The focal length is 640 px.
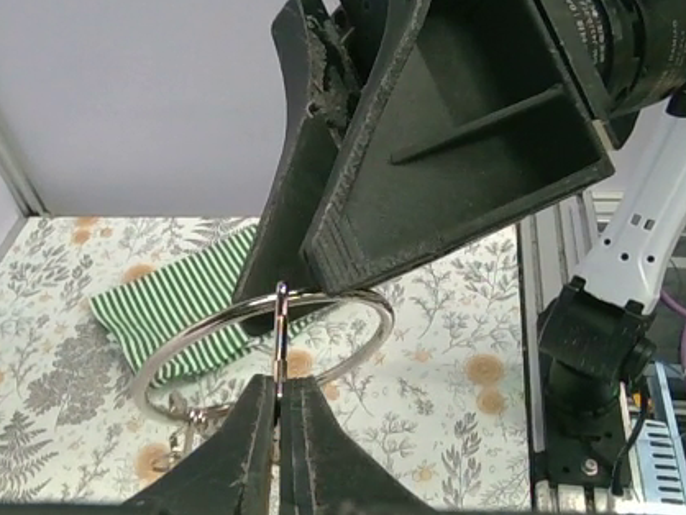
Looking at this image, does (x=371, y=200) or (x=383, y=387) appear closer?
(x=371, y=200)

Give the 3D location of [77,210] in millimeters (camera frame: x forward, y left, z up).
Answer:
(997, 424, 75)

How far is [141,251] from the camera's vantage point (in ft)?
2.829

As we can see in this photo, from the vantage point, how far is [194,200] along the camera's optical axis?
3.127 ft

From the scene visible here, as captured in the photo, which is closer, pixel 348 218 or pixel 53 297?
pixel 348 218

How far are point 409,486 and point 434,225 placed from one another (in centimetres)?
49.4

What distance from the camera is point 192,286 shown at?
78.6 cm

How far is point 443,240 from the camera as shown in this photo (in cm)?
14.8

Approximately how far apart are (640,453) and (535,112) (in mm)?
531

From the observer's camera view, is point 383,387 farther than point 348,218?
Yes

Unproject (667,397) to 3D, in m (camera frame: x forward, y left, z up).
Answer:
(0.636, -0.315, -0.138)

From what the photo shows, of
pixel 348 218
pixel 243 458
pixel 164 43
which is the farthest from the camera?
pixel 164 43

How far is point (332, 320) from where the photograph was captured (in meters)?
0.741

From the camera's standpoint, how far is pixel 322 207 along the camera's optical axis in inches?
5.47

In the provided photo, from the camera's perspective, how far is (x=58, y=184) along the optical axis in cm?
96.2

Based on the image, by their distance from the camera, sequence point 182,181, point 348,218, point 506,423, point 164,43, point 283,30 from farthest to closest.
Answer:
point 182,181
point 164,43
point 506,423
point 283,30
point 348,218

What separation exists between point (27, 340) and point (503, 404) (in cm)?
57.1

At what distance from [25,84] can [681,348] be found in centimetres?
85.8

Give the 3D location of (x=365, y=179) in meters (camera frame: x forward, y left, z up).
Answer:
(0.143, -0.005, 0.017)

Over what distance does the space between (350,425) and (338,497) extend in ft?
1.919

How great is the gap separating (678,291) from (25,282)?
82.6 centimetres

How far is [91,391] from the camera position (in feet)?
2.287

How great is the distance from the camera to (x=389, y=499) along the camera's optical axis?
7.6cm
